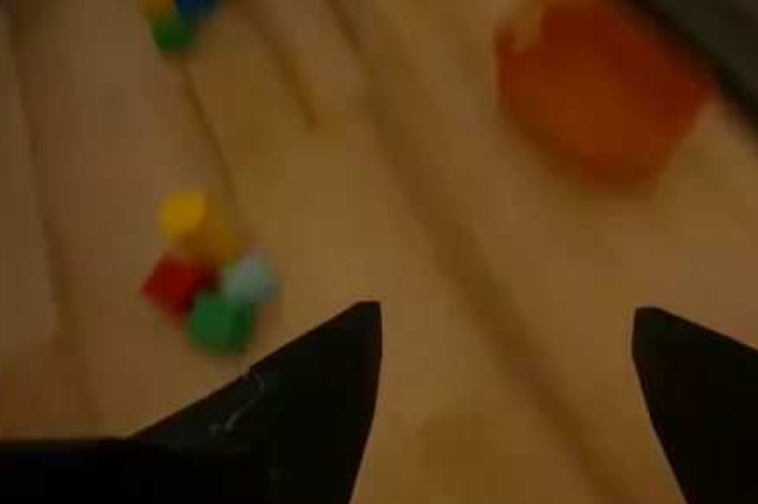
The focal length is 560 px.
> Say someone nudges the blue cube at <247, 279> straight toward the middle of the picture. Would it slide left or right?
Right.
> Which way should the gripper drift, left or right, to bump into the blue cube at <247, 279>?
Left.
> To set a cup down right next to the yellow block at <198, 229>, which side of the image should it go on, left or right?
Left.
